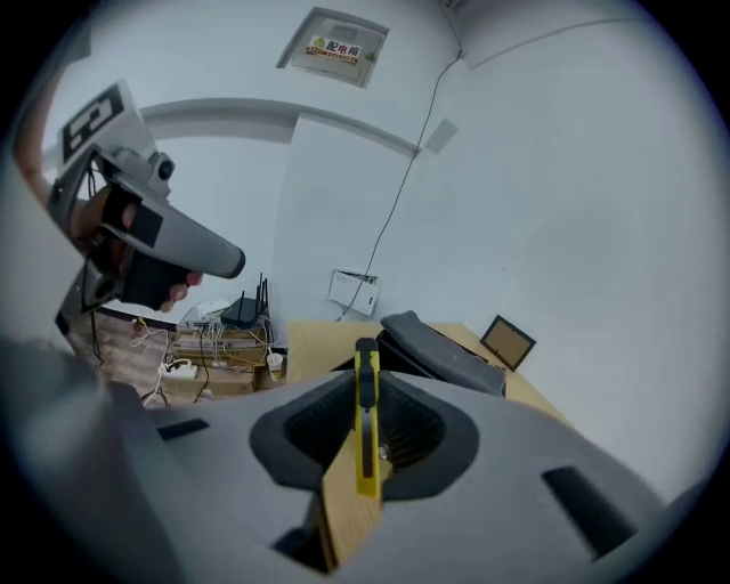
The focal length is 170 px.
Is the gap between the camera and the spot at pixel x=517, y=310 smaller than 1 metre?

yes

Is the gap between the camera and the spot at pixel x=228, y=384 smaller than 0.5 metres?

no

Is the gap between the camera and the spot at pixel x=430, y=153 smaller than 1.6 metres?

yes

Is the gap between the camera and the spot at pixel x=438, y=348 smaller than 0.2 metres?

no

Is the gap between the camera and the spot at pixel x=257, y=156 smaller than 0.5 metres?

no

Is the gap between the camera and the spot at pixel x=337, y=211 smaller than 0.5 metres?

no

